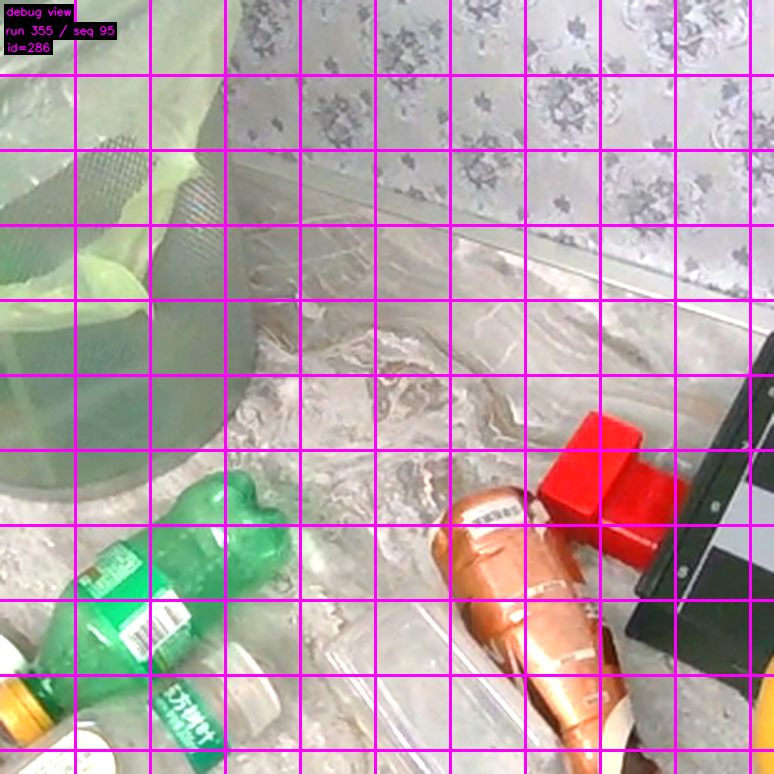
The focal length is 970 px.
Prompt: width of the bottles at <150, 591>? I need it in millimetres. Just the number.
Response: 64

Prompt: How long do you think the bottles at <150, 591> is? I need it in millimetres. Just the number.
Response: 140

